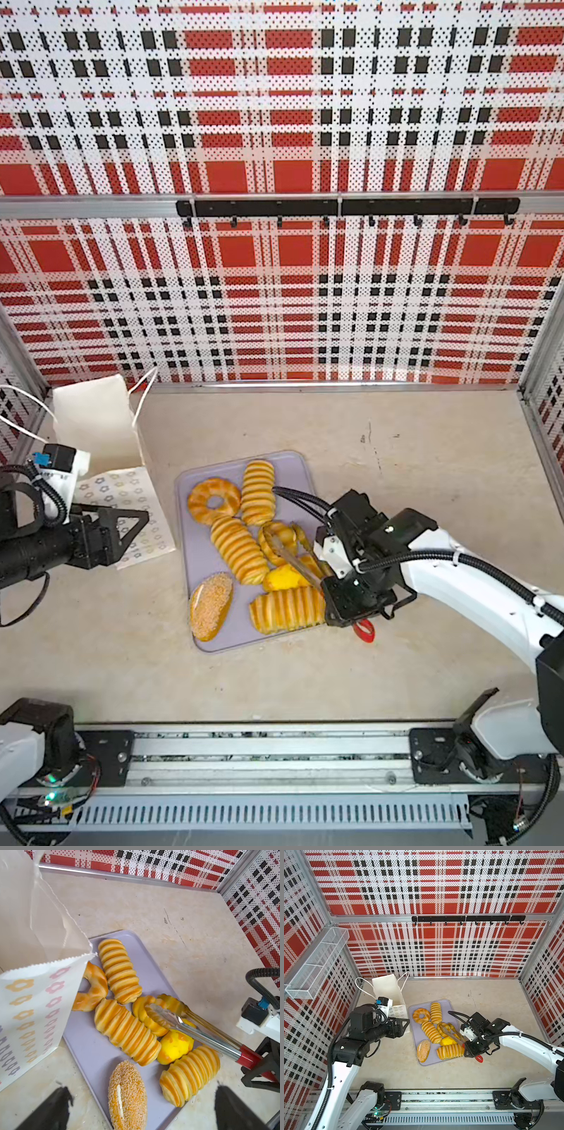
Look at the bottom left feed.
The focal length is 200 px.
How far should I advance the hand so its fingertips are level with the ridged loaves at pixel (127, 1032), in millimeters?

223 mm

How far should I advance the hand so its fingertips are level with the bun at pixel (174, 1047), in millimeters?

236 mm

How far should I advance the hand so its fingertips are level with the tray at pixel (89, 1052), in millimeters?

205 mm

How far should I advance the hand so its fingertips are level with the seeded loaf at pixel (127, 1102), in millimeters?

130 mm

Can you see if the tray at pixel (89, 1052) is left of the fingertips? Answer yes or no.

yes

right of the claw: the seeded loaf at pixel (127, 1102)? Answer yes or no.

no

